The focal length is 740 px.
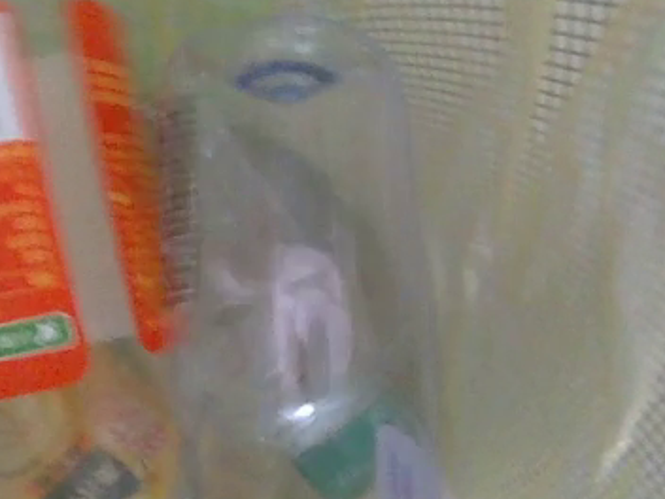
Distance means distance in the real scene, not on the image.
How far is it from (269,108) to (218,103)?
0.038 feet

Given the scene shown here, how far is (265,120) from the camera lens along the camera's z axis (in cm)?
17.2

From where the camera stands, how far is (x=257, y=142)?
0.568ft

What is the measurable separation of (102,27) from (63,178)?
0.114ft

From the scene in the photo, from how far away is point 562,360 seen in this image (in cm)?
16.0

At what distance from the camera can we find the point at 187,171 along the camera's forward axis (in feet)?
0.573

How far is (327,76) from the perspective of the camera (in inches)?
6.62

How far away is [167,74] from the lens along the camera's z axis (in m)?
0.177

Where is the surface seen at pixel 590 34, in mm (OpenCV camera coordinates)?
(39, -32, 111)

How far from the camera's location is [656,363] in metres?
0.133

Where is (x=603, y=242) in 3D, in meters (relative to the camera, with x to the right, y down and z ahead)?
(0.050, -0.001, 0.135)

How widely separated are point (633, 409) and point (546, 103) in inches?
2.45

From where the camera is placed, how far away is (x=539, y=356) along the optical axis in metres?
0.167

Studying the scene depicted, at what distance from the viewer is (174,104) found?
0.576 feet

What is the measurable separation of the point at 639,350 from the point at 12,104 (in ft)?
0.427

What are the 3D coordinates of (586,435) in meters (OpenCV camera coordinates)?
(0.056, 0.041, 0.159)

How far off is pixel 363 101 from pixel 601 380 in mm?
81
